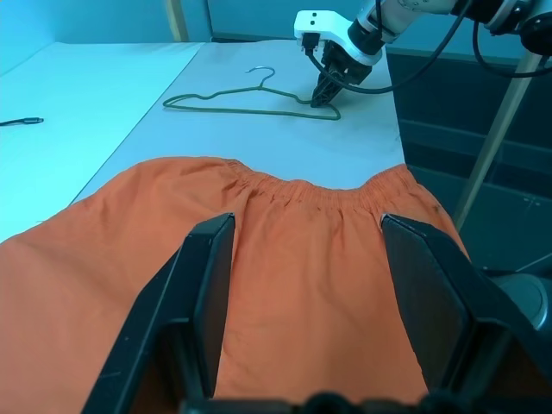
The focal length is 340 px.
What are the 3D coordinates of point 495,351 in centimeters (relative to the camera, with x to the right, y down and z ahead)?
(4.1, 2.7, 6.2)

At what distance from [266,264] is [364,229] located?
95mm

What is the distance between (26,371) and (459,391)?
0.946 feet

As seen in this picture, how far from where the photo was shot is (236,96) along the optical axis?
561 millimetres

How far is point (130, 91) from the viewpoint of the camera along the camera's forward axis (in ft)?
1.976

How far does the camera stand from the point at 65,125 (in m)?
0.532

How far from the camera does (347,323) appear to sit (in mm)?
248

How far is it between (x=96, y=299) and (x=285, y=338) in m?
0.158

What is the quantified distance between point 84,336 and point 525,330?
0.921 feet

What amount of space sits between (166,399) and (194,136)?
45.1 cm

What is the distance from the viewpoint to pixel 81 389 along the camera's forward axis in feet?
0.753

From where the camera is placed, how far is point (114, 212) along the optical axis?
0.339 meters

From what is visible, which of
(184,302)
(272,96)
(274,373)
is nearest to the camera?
(184,302)

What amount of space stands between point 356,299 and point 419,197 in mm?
130

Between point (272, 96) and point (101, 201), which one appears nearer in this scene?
point (101, 201)

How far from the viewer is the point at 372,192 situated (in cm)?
34.3

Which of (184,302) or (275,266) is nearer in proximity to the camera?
(184,302)

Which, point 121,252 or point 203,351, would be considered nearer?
point 203,351

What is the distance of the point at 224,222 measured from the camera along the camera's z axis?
0.299 feet

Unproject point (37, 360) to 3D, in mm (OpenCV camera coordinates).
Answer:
(-173, 112, 245)

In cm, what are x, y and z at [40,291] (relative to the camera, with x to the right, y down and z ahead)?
(-19.5, 6.9, 27.9)

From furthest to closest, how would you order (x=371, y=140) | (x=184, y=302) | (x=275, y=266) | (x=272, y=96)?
1. (x=272, y=96)
2. (x=371, y=140)
3. (x=275, y=266)
4. (x=184, y=302)

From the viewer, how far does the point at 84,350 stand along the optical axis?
247 mm
